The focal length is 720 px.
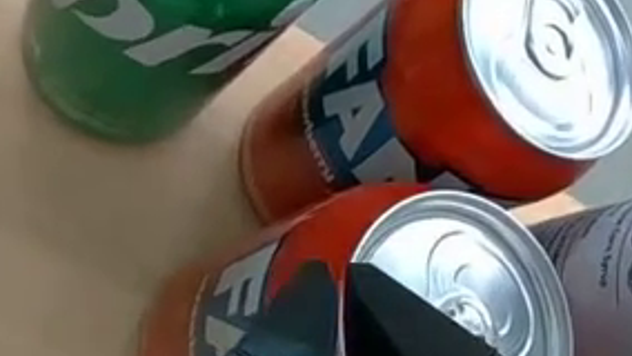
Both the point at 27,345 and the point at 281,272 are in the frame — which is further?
the point at 27,345

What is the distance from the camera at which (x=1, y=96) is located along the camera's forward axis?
22.3cm

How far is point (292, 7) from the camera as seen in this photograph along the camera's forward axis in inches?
6.13

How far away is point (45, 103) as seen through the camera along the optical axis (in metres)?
0.23

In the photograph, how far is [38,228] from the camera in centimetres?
22.0

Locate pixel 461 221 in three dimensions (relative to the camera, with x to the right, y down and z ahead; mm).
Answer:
(28, 8, 144)

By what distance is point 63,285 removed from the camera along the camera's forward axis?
0.22 meters

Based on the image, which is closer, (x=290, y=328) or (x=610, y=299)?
(x=290, y=328)

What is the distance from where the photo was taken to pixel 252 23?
0.15m

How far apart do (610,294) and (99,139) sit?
0.16 metres

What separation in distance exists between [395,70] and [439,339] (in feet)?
0.32

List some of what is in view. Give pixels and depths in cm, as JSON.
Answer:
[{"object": "orange Fanta can", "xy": [472, 259], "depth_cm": 14.2}]

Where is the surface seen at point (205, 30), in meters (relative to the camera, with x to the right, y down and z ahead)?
(-0.024, -0.032, 0.154)

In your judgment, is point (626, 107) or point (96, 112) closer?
point (626, 107)

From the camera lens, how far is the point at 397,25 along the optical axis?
6.61 inches

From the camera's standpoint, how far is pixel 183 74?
0.581ft

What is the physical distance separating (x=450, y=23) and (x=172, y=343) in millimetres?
112

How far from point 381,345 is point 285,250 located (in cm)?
6.7
